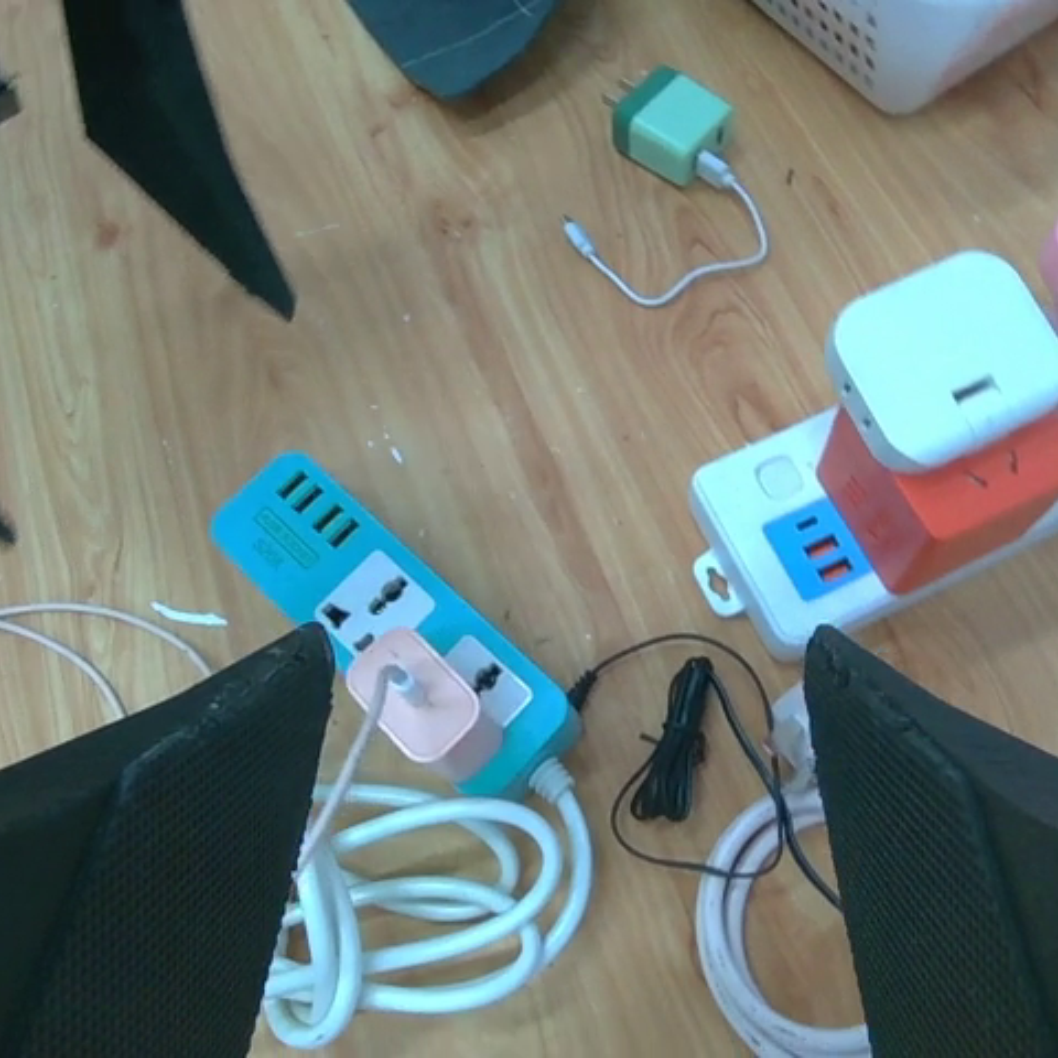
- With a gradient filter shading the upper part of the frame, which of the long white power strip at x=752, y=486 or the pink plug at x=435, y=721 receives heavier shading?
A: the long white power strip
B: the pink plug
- A
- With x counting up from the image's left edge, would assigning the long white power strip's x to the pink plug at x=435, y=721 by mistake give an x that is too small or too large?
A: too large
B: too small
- A
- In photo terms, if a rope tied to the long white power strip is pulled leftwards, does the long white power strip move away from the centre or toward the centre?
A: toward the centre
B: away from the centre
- A
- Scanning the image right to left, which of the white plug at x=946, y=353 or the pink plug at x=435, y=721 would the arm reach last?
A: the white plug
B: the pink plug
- B
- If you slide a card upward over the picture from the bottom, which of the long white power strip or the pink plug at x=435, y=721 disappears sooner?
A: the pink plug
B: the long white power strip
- A
